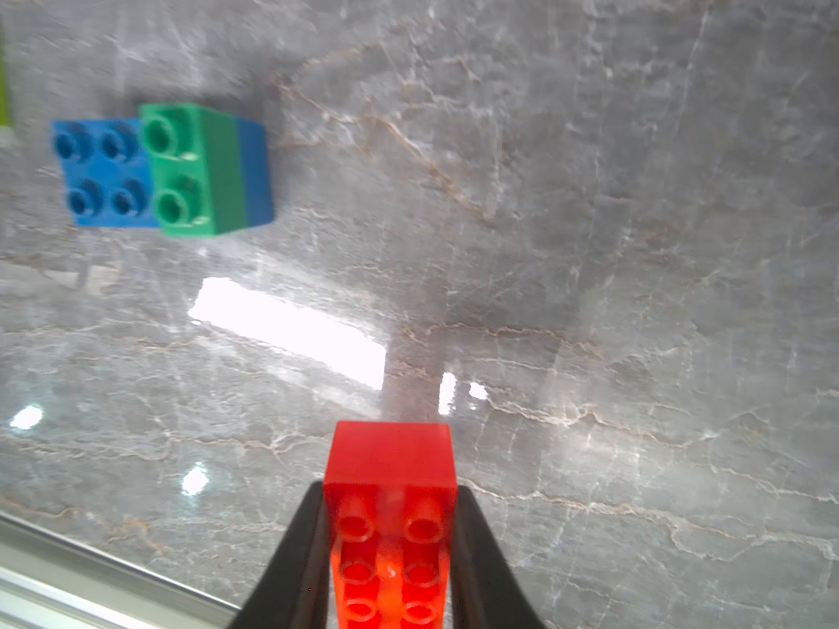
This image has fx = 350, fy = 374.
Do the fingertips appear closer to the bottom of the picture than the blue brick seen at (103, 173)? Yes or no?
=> Yes.
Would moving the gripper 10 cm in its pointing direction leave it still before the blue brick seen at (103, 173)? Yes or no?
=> No.
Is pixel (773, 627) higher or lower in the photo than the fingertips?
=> Lower.
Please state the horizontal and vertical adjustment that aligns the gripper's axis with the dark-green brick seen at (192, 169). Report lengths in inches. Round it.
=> Left 2 in, then up 3 in.
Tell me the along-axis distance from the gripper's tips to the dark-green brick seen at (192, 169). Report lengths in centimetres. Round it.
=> ~3 cm.
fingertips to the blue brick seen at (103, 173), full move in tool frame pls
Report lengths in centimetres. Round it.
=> Left 9 cm, then up 7 cm, then forward 6 cm.
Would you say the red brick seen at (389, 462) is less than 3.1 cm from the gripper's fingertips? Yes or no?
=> Yes.
